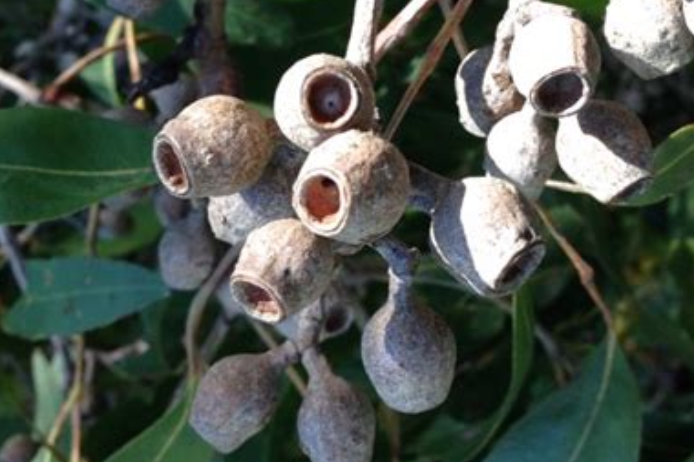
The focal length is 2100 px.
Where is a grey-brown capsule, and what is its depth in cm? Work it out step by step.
Position in the image: (408, 351)
Opposite edges: (395, 274), (419, 411)
Apparent size = √((419 − 395)² + (411 − 274)²) = 139 px
Real size ≈ 2.2 cm
Distance from the camera = focal length × real size ÷ apparent size = 2100 × 2.2 ÷ 139 = 33.2 cm
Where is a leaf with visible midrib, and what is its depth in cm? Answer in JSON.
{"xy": [11, 170], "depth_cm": 41.0}
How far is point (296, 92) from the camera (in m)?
0.31
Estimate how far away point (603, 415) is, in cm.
44.6
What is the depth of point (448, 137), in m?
0.49
